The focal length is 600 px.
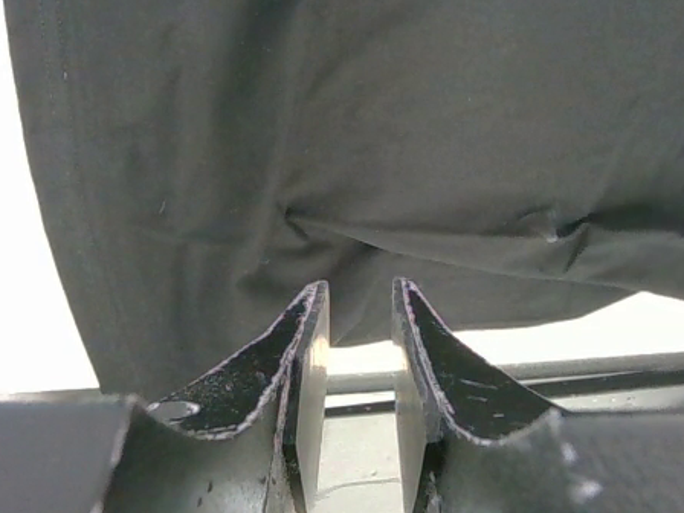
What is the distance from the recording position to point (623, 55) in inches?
12.63

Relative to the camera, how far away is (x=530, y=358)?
1.447 ft

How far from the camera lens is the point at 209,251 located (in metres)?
0.326

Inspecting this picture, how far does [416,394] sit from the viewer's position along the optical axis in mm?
111

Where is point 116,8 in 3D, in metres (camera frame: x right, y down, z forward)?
(-0.096, -0.106, 0.251)

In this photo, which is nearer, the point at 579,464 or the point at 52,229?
the point at 579,464

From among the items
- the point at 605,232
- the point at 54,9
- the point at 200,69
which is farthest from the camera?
the point at 605,232

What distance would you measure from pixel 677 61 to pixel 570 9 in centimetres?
8.3

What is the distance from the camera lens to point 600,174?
14.28 inches

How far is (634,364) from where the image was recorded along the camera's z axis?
0.480 meters

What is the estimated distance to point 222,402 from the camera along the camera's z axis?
7.8 cm

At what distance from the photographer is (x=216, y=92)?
0.280 m

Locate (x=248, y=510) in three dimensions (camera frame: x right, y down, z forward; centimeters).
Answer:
(-1.0, 2.7, 6.5)

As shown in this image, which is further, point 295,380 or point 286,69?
point 286,69

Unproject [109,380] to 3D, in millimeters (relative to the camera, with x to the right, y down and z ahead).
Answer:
(-135, 72, 356)

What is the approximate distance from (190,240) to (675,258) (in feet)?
1.042

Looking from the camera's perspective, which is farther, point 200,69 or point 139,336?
point 139,336

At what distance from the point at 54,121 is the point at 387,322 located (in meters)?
0.223

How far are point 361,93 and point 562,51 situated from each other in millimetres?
114

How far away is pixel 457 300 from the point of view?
1.280 feet

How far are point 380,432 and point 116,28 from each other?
1.039 ft

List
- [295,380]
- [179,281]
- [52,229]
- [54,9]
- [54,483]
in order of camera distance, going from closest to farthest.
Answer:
[54,483]
[295,380]
[54,9]
[52,229]
[179,281]

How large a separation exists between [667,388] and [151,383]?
41.6 centimetres
